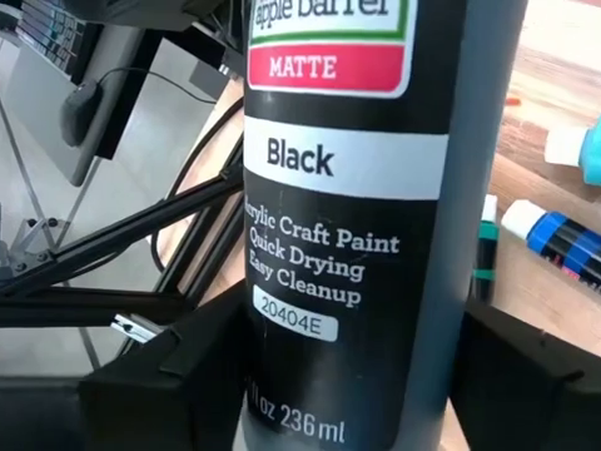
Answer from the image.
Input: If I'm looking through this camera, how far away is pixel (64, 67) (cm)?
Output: Approximately 75.7 centimetres
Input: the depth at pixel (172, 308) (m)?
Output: Approximately 0.533 metres
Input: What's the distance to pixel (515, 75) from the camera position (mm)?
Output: Approximately 346 millimetres
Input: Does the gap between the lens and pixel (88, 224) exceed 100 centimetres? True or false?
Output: True
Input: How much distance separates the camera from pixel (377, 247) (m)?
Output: Approximately 0.065 metres
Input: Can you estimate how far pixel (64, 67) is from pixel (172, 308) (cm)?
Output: Approximately 53.5 centimetres
